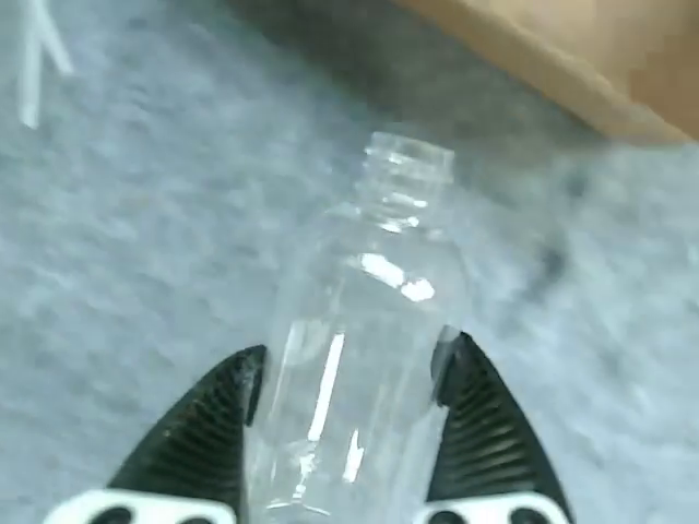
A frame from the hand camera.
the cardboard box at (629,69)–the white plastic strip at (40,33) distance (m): 0.16
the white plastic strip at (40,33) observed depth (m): 0.14
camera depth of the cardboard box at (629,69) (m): 0.13
